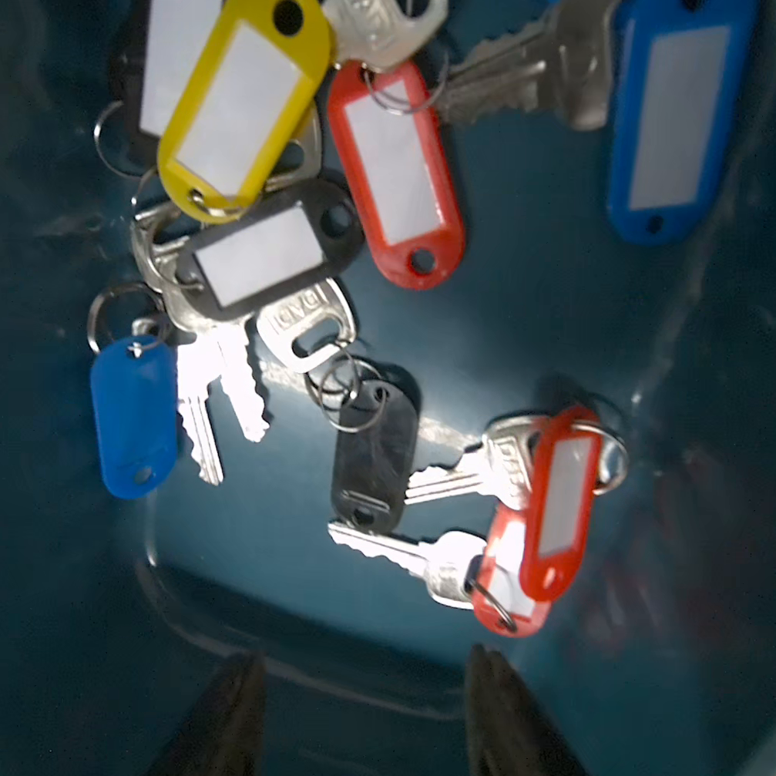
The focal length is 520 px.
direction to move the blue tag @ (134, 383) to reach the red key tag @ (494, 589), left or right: right
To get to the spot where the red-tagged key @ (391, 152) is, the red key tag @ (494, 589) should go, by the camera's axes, 32 mm to the left, 103 mm up and 39 mm back.
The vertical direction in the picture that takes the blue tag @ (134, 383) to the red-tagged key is up.
